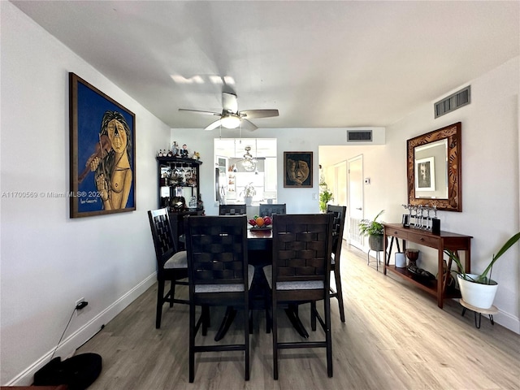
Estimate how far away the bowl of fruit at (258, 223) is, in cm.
239.1
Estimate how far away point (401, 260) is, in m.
3.32
